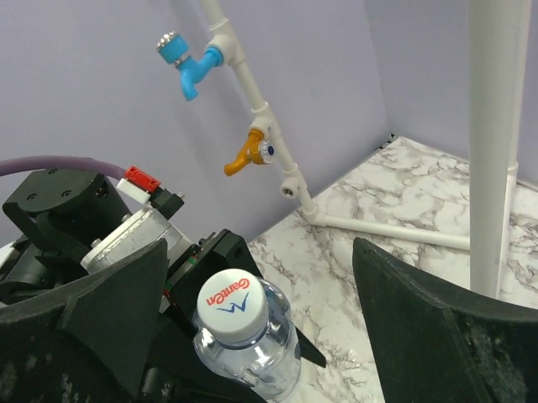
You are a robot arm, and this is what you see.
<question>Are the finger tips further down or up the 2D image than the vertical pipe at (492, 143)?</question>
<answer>down</answer>
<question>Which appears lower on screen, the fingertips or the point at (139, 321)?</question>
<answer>the point at (139, 321)</answer>
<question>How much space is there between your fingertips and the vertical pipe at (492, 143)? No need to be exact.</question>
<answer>7 inches</answer>
